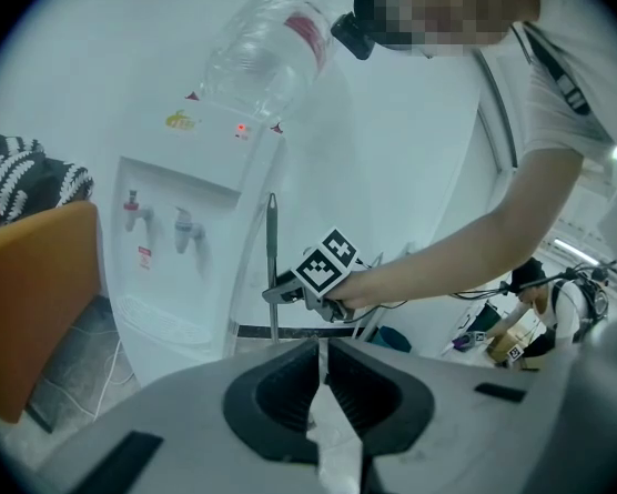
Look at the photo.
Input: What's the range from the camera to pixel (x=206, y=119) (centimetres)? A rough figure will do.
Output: Close to 19 centimetres.
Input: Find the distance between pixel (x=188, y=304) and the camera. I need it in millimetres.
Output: The camera is 295 millimetres from pixel (x=188, y=304).
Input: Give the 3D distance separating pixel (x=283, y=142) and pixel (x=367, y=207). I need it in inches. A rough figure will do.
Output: About 26 inches, straight-line.
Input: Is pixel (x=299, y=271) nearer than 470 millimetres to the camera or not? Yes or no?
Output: yes
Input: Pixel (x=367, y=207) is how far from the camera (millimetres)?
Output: I'd say 798 millimetres.
